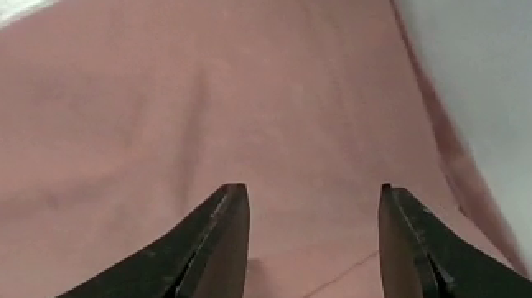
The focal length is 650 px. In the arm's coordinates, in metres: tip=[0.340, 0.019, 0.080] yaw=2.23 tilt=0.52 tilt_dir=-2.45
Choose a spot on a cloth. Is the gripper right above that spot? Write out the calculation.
Cloth: pixel (247, 58)
Spot straight below the gripper: (318, 93)
Error right in the picture ≈ -0.024 m
Error up in the picture ≈ 0.012 m
Picture right, in the arm's axes = (cos(yaw), sin(yaw)) = (cos(2.23), sin(2.23)) = (-0.612, 0.790)
Picture up, in the arm's axes = (-sin(yaw), cos(yaw)) = (-0.790, -0.612)
Move = error right · picture right + error up · picture up = -0.024 · (-0.612, 0.790) + 0.012 · (-0.790, -0.612) = (0.005, -0.026) m
Goal = tip + move = (0.340, 0.019) + (0.005, -0.026) = (0.345, -0.007) m
Length of the move = √(0.005² + (-0.026)²) = 0.026 m
Lined up (within 0.02 m)? 0.026 ≥ 0.02, so no
